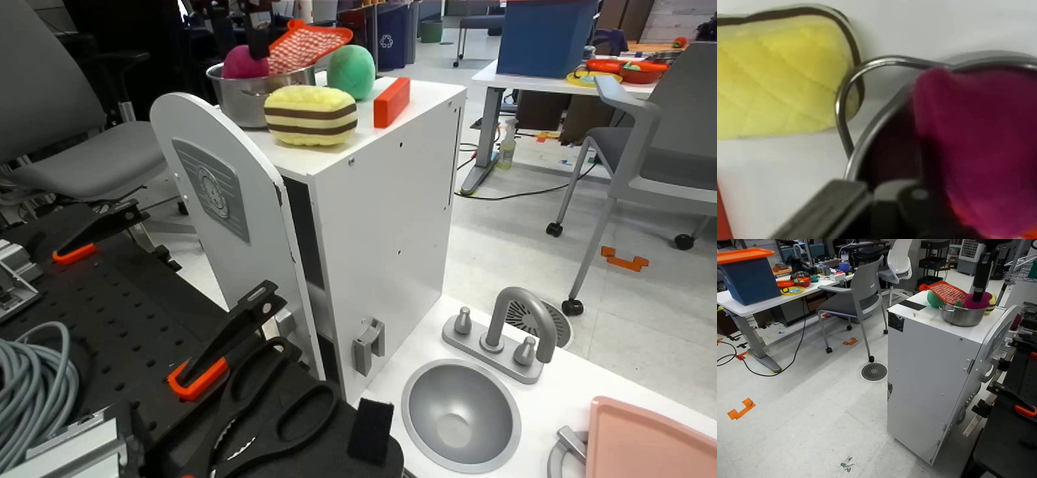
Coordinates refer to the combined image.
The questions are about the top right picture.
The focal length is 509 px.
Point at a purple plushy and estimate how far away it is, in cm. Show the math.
Position in the image: (990, 120)
Edges: (990, 69), (990, 236)
Span in the image = 236 - 69 = 167 px
True span ≈ 5.7 cm
Distance from the camera = focal length · true span / span in the image = 509 · 5.7 / 167 = 17.4 cm
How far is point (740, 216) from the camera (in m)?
0.264
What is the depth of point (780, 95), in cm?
19.2
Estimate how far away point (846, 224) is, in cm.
11.1
